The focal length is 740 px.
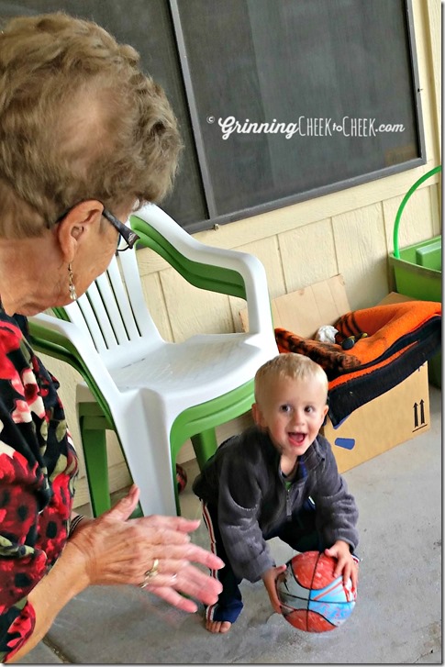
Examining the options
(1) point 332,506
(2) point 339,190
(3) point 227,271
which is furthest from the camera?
(2) point 339,190

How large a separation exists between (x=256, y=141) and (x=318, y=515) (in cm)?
148

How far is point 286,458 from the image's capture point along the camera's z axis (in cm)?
195

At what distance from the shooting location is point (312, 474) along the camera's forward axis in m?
1.98

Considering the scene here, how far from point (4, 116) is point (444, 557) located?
68.3 inches

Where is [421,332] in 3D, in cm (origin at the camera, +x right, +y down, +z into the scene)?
(73, 0, 271)

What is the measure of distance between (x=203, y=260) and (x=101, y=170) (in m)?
1.35

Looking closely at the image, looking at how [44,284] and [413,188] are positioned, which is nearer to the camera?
[44,284]

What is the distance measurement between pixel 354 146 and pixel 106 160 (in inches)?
83.9

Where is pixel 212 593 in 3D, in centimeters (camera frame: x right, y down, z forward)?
(-2, 49, 139)

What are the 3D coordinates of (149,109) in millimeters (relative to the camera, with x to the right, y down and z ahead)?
(-117, -358, 1188)

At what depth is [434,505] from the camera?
240 cm

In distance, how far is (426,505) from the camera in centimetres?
241

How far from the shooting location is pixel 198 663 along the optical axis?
6.33ft

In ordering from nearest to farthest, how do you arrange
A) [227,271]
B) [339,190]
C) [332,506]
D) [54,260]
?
[54,260] < [332,506] < [227,271] < [339,190]

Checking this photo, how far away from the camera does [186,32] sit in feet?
8.50

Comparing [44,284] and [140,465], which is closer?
[44,284]

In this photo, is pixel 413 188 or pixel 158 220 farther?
pixel 413 188

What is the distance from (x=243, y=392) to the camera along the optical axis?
7.04ft

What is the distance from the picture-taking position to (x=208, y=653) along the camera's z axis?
6.40 feet

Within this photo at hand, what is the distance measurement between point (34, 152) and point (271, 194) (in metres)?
1.92

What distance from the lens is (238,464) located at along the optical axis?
75.6 inches

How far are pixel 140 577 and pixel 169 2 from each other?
77.7 inches
